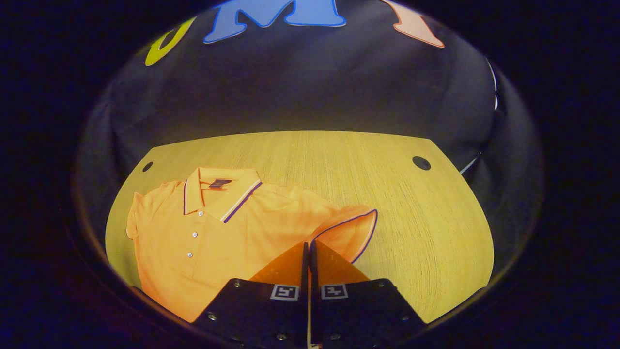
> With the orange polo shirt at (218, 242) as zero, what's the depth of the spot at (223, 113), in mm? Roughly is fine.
around 192 mm
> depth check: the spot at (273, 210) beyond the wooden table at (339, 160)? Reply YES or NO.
NO
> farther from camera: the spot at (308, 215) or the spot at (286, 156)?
the spot at (286, 156)
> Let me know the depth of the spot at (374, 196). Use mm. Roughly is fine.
around 254 mm
